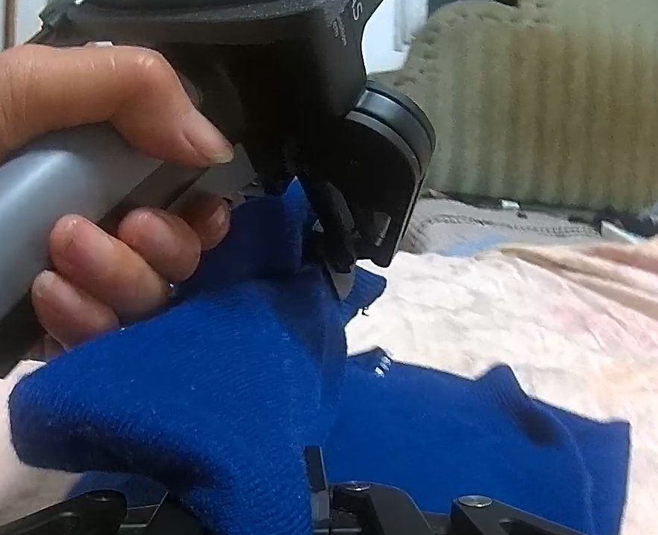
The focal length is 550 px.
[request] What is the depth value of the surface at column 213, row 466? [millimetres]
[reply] 82 millimetres
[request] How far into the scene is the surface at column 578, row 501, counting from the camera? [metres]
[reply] 0.219 metres
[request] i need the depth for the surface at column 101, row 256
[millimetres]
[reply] 126 millimetres
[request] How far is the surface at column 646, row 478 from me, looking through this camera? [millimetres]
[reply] 248 millimetres
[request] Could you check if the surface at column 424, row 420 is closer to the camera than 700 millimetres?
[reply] yep
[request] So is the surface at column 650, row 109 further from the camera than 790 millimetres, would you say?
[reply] yep
